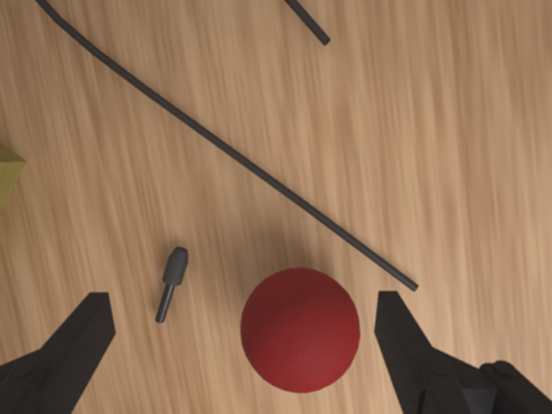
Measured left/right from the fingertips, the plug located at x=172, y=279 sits 5.5 cm left.
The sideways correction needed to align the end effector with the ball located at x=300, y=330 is 2.2 cm right.
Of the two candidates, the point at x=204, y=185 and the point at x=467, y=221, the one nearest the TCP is the point at x=204, y=185.
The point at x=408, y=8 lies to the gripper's right.
